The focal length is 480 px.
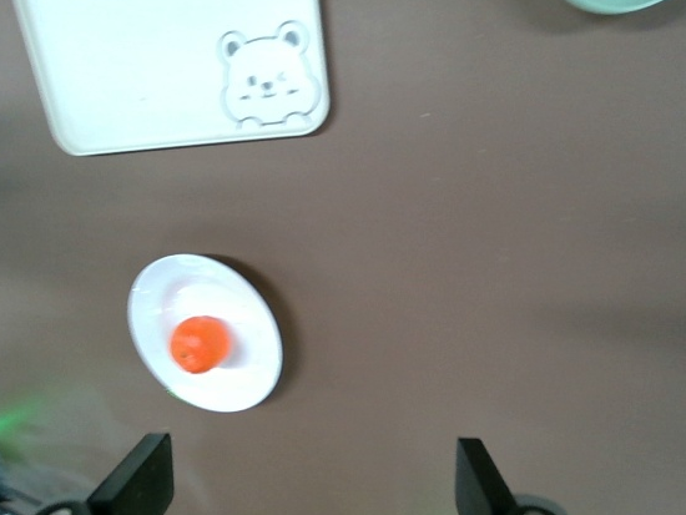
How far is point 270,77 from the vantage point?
51.7cm

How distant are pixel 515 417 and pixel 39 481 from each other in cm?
91.8

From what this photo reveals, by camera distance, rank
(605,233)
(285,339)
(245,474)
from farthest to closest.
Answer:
1. (245,474)
2. (285,339)
3. (605,233)

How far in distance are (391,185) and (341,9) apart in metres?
0.177

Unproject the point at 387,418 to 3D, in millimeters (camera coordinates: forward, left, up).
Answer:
(604, -56, -204)

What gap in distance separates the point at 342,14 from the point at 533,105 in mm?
203

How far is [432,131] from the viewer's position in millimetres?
481

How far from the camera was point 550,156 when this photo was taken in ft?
1.479

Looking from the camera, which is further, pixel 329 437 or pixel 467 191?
pixel 329 437

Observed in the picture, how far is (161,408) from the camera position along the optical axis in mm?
742

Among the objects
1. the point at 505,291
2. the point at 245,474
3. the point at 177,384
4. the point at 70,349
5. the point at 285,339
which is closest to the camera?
the point at 505,291

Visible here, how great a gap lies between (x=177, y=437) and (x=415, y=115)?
60.1 centimetres

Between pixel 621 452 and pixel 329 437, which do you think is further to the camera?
pixel 329 437

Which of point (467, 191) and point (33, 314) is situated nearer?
point (467, 191)

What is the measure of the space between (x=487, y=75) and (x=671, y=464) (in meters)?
0.448

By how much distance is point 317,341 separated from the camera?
0.605m

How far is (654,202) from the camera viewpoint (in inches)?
17.05

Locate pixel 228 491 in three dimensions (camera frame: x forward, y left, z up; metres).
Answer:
(0.750, 0.180, -0.371)

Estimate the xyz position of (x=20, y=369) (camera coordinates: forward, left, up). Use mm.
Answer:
(834, 560, -195)

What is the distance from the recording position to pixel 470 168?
0.479m

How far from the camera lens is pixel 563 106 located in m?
0.435

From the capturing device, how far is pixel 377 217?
1.732ft

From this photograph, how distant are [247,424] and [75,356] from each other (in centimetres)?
31.5
